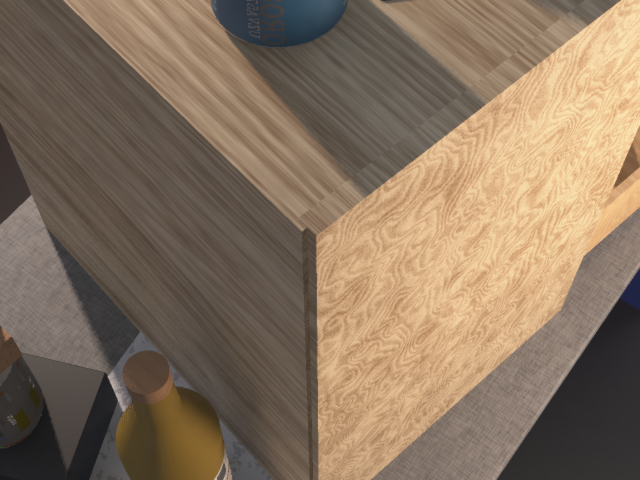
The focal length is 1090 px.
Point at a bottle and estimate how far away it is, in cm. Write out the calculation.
Pixel: (167, 427)
Endpoints: (123, 415), (216, 415)
Size in the image = 216 - 123 = 93 px
Real size ~ 6.7 cm
Depth = focal length * real size / size in the image = 1090 * 6.7 / 93 = 78.5 cm
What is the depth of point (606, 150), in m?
0.770
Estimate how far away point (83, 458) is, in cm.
93.0
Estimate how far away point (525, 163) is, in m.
0.659
